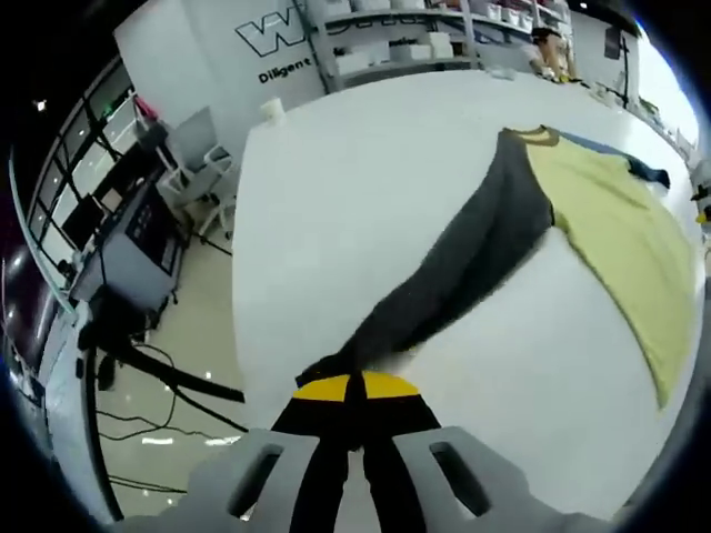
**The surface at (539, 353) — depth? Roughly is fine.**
13 cm.

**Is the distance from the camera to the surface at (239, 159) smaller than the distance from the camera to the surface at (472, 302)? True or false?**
False.

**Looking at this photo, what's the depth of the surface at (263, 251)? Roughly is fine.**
26 cm.

